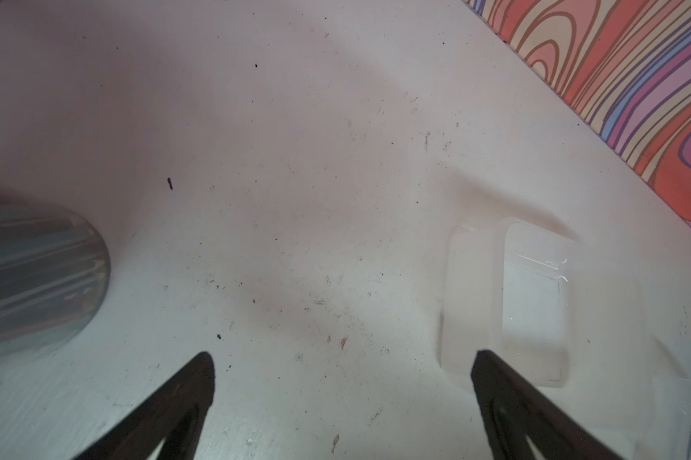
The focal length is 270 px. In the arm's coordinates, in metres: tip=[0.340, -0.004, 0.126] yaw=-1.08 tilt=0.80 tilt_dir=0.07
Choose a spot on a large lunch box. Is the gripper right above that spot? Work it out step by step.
Large lunch box: at (505, 305)
Spot straight below the gripper: (283, 328)
Gap right in the picture ~ 0.226 m
Gap up in the picture ~ 0.011 m
Picture right, in the arm's axes = (cos(yaw), sin(yaw)) = (cos(-1.08), sin(-1.08)) = (0.471, -0.882)
Picture up, in the arm's axes = (-sin(yaw), cos(yaw)) = (0.882, 0.471)
Move = gap right * picture right + gap up * picture up = 0.226 * (0.471, -0.882) + 0.011 * (0.882, 0.471) = (0.116, -0.194) m
New position = tip + move = (0.340, -0.004) + (0.116, -0.194) = (0.456, -0.198) m
Distance to move = sqrt(0.116**2 + (-0.194)**2) = 0.226 m
Lined up (within 0.02 m)? 0.226 >= 0.02, so no
